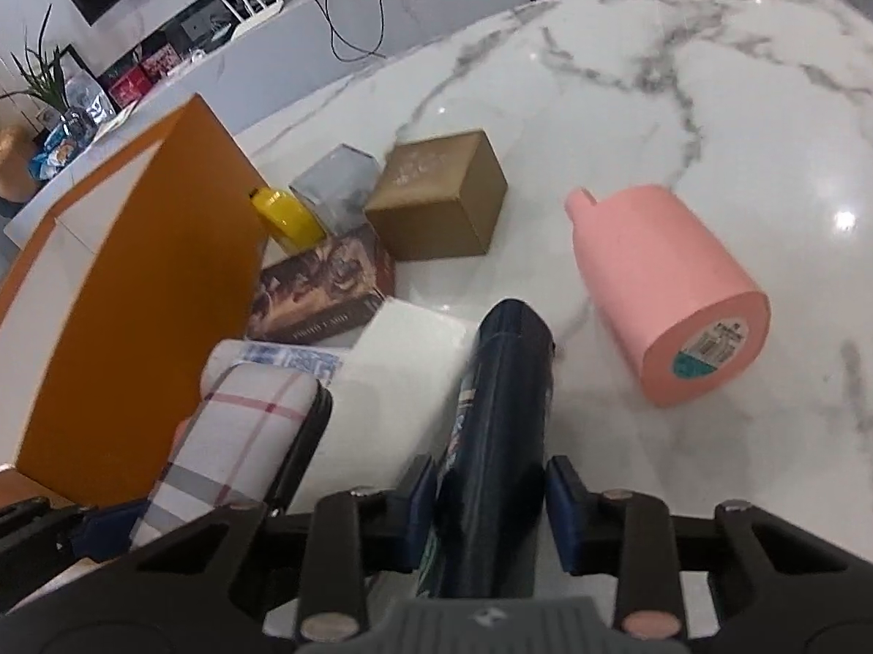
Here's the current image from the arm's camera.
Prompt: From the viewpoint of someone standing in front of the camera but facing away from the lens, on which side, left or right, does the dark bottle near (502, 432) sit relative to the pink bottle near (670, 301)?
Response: left

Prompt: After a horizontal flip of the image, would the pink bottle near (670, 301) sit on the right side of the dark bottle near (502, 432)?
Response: no

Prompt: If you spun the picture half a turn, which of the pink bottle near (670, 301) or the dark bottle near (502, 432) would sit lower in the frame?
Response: the pink bottle

